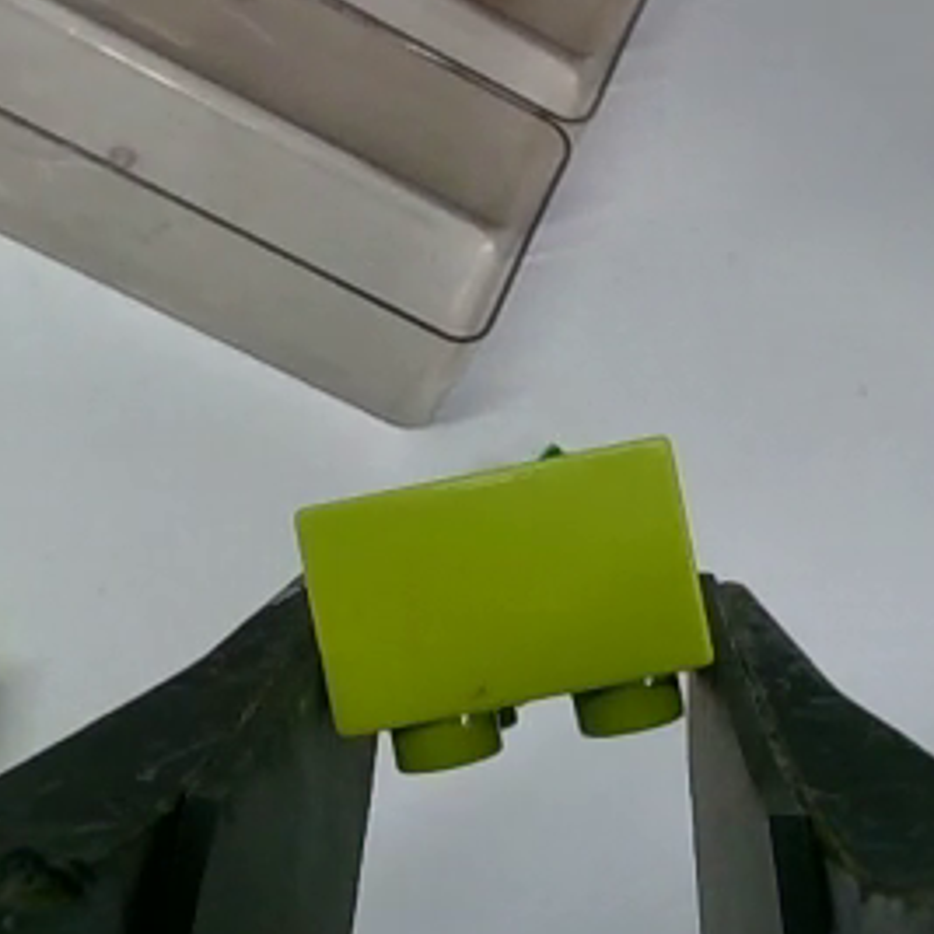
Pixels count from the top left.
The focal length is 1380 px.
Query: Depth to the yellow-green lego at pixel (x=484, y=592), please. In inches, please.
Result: 4in
